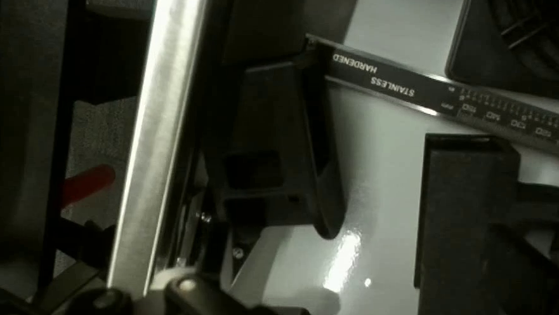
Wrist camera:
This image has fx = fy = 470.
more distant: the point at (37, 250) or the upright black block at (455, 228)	the point at (37, 250)
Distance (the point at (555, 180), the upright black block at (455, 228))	5.8 cm
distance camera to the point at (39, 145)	25.9 cm
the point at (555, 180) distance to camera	20.7 cm
